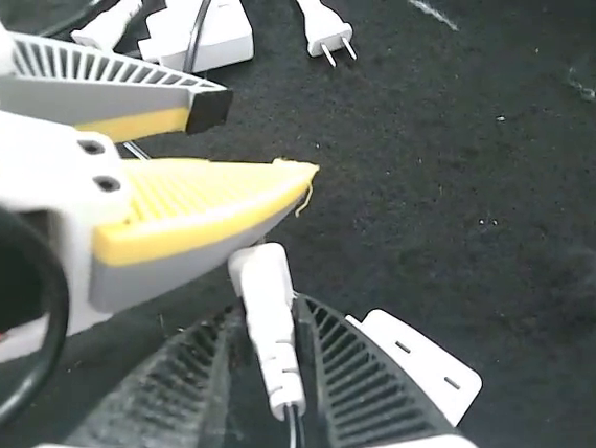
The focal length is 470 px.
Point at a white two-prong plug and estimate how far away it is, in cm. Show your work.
Position in the image: (267, 333)
Edge pixels: (252, 247), (302, 414)
Apparent span = sqrt((302 - 252)**2 + (414 - 247)**2) = 174 px
Physical span ~ 4.0 cm
Depth = focal length * physical span / apparent span = 470 * 4.0 / 174 = 10.8 cm
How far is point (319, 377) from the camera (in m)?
0.10
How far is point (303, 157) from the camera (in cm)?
23.8
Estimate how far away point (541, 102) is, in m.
0.26
